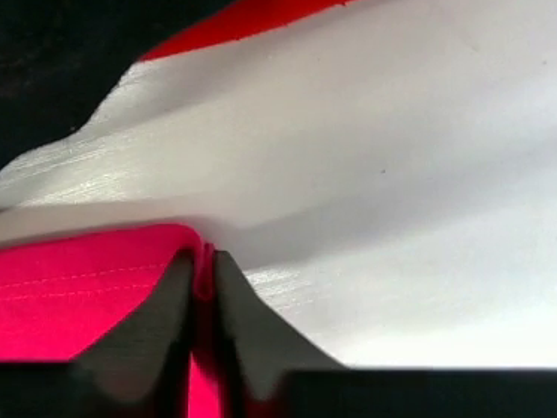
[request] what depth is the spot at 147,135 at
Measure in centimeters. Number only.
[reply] 14
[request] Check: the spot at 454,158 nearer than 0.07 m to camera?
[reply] Nope.
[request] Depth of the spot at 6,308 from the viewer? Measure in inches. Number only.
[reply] 6
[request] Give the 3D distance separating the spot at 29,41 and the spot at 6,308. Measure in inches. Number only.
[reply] 4
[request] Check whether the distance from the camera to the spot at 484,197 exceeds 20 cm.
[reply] Nope.
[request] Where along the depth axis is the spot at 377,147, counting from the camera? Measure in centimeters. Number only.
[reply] 14
